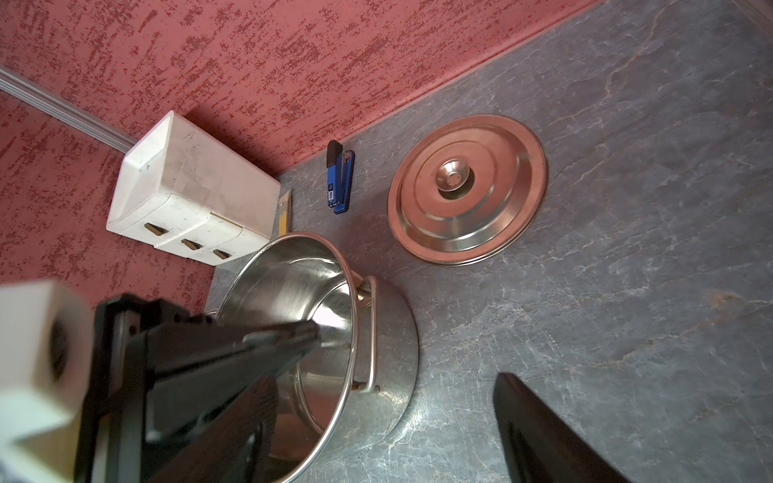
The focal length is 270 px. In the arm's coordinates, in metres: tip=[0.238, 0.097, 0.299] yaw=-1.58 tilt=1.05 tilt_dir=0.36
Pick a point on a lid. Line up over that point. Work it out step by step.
Lid: pixel (471, 178)
Where the gripper would land: (517, 390)
Error right in the picture ≈ -0.008 m
Error up in the picture ≈ 0.274 m
Picture right, in the arm's axes = (cos(yaw), sin(yaw)) = (cos(-1.58), sin(-1.58)) = (-0.009, -1.000)
Picture up, in the arm's axes = (-sin(yaw), cos(yaw)) = (1.000, -0.009)
Move = error right × picture right + error up × picture up = -0.008 × (-0.009, -1.000) + 0.274 × (1.000, -0.009) = (0.274, 0.006) m
Target = tip + move = (0.238, 0.097) + (0.274, 0.006) = (0.512, 0.103) m
Distance to move = √(0.274² + 0.006²) = 0.274 m
Lined up to begin with (within 0.02 m)? 0.274 ≥ 0.02, so no
